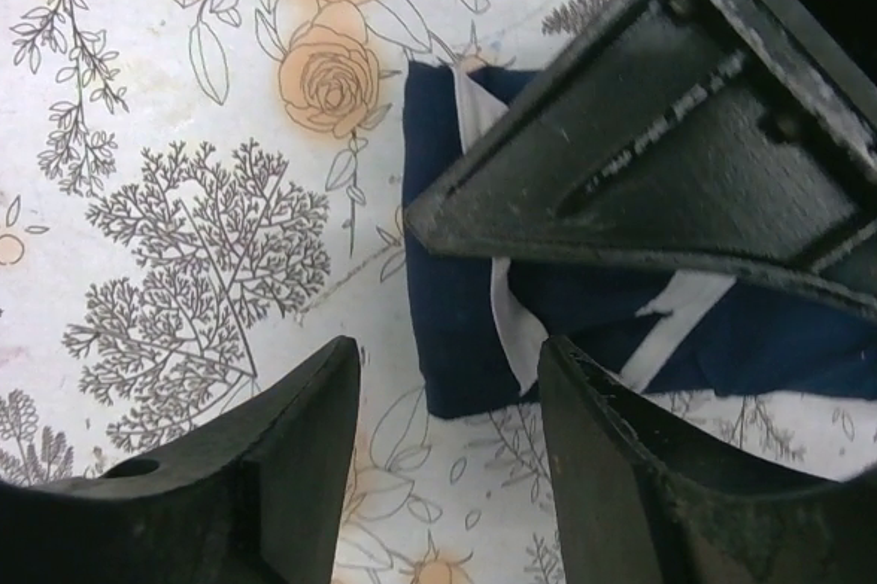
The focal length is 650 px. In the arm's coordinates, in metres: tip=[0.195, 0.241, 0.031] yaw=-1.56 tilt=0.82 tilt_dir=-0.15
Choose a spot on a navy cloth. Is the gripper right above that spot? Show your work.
Navy cloth: at (771, 341)
Spot straight below the gripper: (439, 341)
Error right in the image ~ 0.095 m
Error up in the image ~ -0.004 m
Image right, in the arm's axes = (cos(yaw), sin(yaw)) = (cos(-1.56), sin(-1.56)) = (0.011, -1.000)
Image up, in the arm's axes = (-sin(yaw), cos(yaw)) = (1.000, 0.011)
Move = error right * image right + error up * image up = 0.095 * (0.011, -1.000) + (-0.004) * (1.000, 0.011) = (-0.003, -0.095) m
New position = tip + move = (0.195, 0.241) + (-0.003, -0.095) = (0.192, 0.146) m
Distance to move = sqrt((-0.003)**2 + (-0.095)**2) = 0.095 m
Lined up (within 0.02 m)? 0.095 >= 0.02, so no
